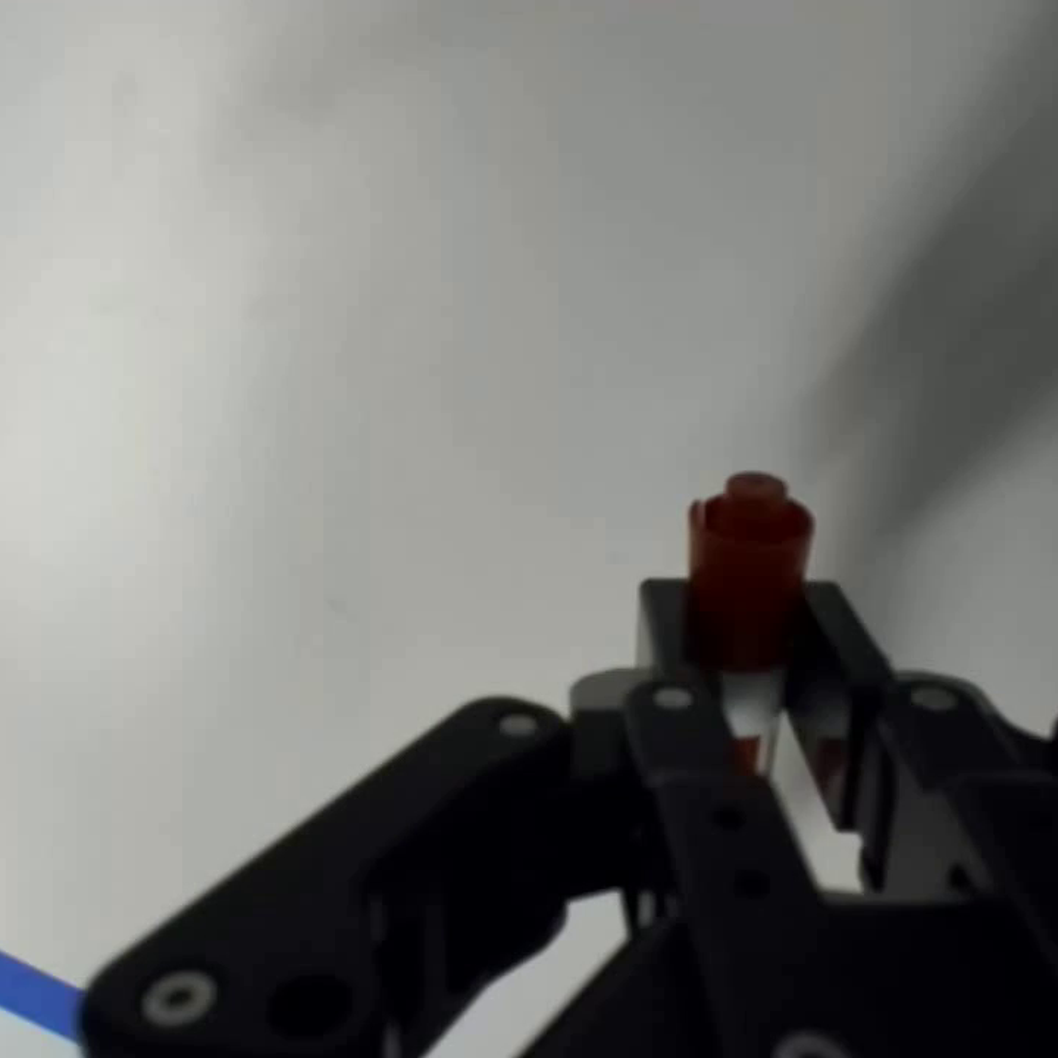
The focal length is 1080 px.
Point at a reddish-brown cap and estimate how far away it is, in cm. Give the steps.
Pixel: (753, 526)
Opposite edges: (751, 473), (751, 669)
Size in the image = 669 - 473 = 196 px
Actual size ≈ 2.9 cm
Distance from the camera = focal length × actual size / size in the image = 1080 × 2.9 / 196 = 16.0 cm
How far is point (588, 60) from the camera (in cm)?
18.8
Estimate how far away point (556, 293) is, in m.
0.21
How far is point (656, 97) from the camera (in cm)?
19.0
